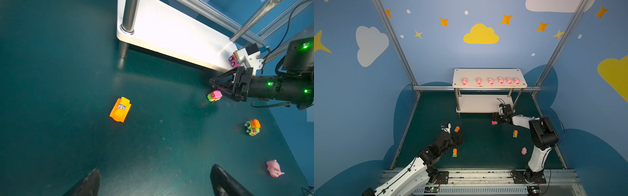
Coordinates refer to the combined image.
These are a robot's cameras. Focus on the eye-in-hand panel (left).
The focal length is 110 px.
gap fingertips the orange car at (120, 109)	5 inches
